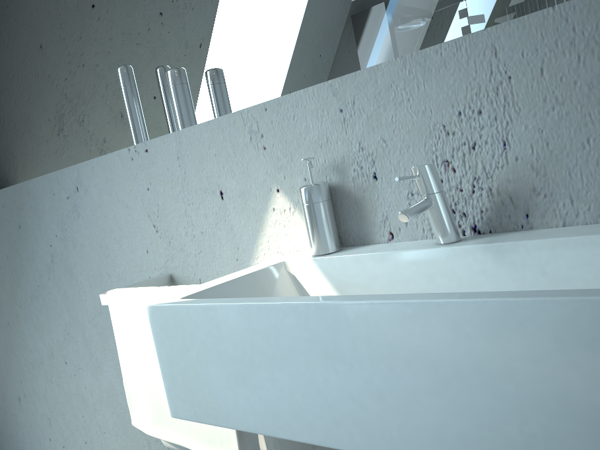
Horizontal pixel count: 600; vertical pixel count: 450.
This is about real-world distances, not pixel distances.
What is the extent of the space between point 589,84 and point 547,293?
0.43 m

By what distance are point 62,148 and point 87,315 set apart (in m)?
0.59

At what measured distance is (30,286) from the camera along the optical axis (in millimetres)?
2175

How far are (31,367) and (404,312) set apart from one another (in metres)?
2.08

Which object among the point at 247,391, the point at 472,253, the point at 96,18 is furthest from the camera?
the point at 96,18

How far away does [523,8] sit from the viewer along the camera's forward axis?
1010mm

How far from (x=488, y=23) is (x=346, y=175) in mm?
379

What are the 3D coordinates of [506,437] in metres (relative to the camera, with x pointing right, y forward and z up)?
(0.22, 0.61, -0.22)

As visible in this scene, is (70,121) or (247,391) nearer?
(247,391)

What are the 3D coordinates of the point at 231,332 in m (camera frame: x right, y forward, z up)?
(-0.10, 0.86, -0.16)

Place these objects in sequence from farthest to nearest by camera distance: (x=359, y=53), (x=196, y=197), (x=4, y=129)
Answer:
(x=4, y=129), (x=196, y=197), (x=359, y=53)

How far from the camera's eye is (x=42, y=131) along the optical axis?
2.14 meters

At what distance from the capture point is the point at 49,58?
6.59ft

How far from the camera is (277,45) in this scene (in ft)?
4.49

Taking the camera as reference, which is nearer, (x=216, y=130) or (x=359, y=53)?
(x=359, y=53)

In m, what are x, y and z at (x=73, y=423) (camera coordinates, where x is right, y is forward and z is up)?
(-0.84, 2.17, -0.74)

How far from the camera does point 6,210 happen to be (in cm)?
218

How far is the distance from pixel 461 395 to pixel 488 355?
6 cm

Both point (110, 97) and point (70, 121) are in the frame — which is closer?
point (110, 97)

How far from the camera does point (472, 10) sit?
3.50ft

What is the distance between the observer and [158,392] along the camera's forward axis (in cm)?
139

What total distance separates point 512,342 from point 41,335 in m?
2.02

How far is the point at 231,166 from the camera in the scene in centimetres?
137
